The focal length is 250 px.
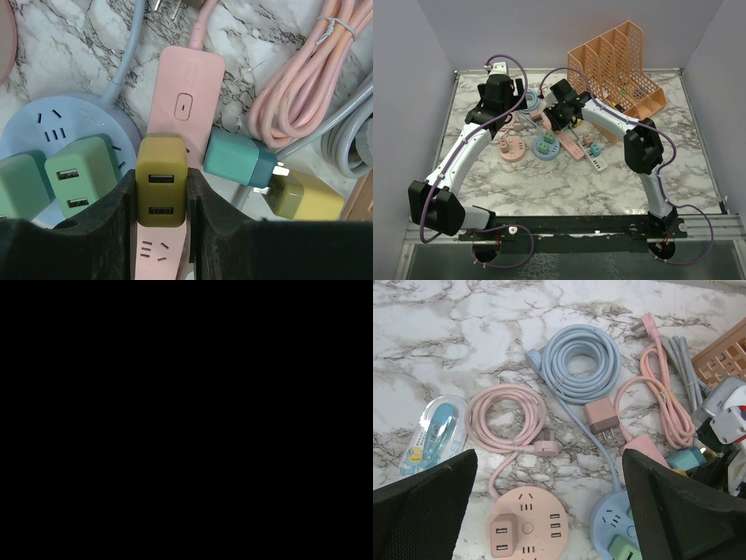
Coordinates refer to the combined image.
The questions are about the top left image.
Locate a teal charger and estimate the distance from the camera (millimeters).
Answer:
[236,160], 169 millimeters

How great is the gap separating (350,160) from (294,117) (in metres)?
0.05

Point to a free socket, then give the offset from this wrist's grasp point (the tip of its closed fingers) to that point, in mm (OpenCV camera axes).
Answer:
[155,251], offset (-12, 71, 56)

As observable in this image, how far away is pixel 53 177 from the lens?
13.8cm

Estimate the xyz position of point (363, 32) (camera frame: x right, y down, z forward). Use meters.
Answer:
(0.127, -0.077, 0.185)

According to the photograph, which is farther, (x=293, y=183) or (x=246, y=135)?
(x=246, y=135)

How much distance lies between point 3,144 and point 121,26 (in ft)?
0.41

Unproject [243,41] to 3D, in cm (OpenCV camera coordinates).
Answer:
(4.2, -7.2, 18.8)

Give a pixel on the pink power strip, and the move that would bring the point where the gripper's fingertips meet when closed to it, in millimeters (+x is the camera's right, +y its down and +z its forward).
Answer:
[184, 99], offset (11, -47, 22)

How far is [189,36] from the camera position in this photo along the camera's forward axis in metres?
0.17

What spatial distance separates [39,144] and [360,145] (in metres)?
0.22

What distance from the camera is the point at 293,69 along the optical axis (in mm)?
168

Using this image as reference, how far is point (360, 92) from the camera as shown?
0.17m

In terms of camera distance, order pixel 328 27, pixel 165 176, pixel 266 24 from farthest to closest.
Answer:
pixel 266 24 > pixel 328 27 > pixel 165 176

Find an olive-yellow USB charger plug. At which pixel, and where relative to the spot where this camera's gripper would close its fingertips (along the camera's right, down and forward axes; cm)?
[161, 175], offset (0.1, -0.2, -2.6)

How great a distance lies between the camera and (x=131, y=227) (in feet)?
0.30

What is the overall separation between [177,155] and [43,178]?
11.2cm

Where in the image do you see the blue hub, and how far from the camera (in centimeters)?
(43,125), 17.7 centimeters

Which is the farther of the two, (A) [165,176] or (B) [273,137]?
(B) [273,137]

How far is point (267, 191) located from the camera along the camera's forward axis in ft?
0.64

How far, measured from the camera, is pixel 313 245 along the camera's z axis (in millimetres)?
33

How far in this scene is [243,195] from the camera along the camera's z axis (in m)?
0.22
